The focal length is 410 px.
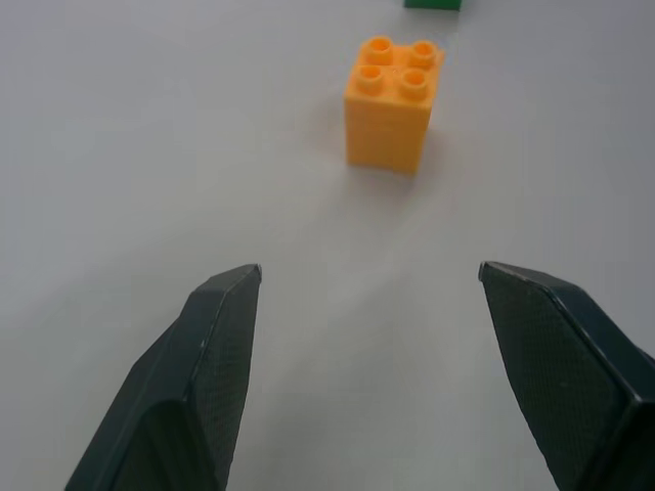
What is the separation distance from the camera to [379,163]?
0.553 ft

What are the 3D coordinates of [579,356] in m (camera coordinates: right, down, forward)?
(0.040, 0.017, 0.063)

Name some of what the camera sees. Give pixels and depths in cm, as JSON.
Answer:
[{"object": "yellow-orange cube", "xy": [390, 101], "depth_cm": 14.2}]

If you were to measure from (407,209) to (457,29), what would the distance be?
0.390ft

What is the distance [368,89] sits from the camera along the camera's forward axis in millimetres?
142

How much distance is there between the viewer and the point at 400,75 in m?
0.15

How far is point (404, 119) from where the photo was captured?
145 millimetres

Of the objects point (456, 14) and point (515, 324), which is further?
point (456, 14)

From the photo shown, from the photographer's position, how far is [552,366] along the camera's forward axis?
0.07 m

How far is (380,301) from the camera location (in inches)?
5.35

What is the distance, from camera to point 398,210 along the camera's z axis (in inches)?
6.27

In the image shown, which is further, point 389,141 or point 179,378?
point 389,141

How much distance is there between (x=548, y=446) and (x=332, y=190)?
0.392 feet

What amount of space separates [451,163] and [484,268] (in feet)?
0.27

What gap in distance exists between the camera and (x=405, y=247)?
0.490 feet

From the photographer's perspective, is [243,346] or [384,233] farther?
[384,233]

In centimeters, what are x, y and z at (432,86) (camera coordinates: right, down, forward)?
(3.7, -5.8, 14.4)
